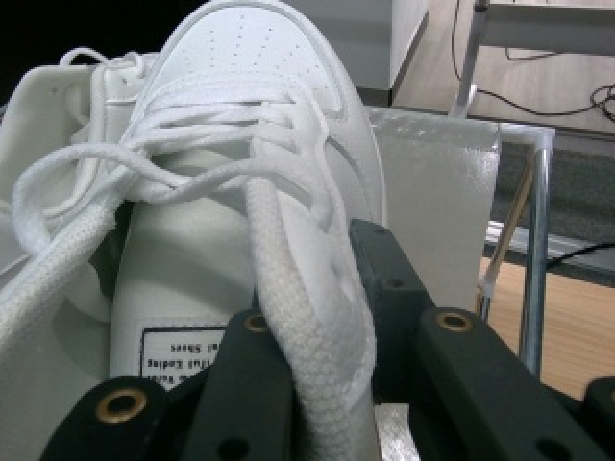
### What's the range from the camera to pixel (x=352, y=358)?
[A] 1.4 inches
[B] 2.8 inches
[B]

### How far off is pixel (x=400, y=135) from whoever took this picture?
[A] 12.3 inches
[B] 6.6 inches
[A]

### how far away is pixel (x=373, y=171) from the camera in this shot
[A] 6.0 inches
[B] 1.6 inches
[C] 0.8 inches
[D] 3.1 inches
[A]

